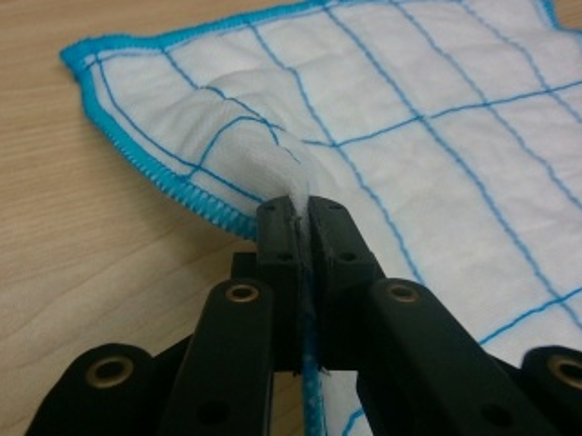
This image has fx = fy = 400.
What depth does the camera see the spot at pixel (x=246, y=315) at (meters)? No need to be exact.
It's about 0.07 meters away.
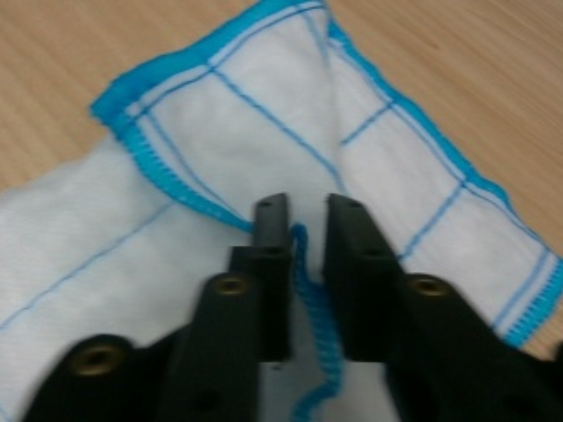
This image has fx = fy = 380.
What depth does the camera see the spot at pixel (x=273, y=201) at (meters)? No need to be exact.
It's about 0.10 meters away.
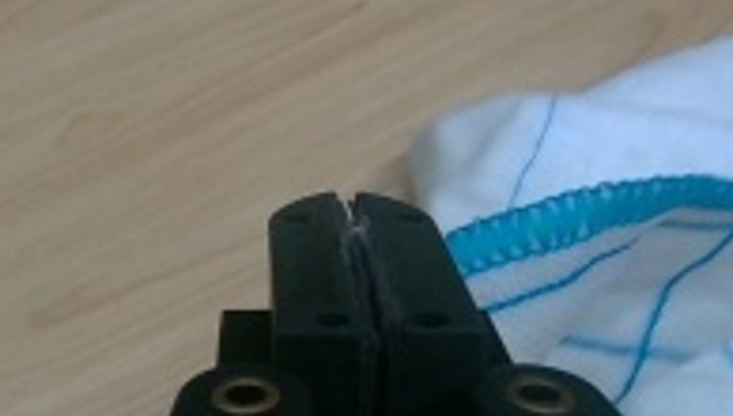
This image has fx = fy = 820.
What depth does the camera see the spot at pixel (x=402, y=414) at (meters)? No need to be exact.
It's about 0.08 meters away.
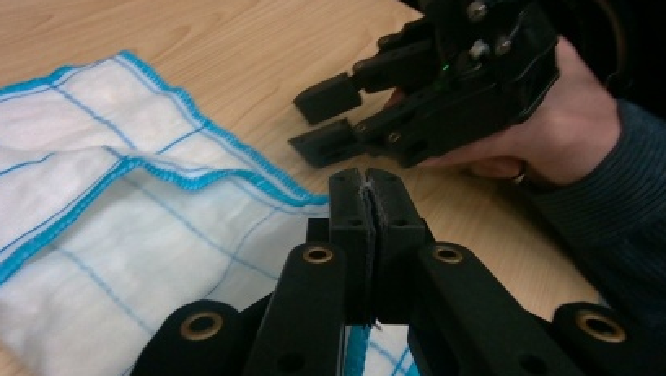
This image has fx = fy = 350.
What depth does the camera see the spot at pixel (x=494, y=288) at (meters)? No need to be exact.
It's about 0.06 meters away.
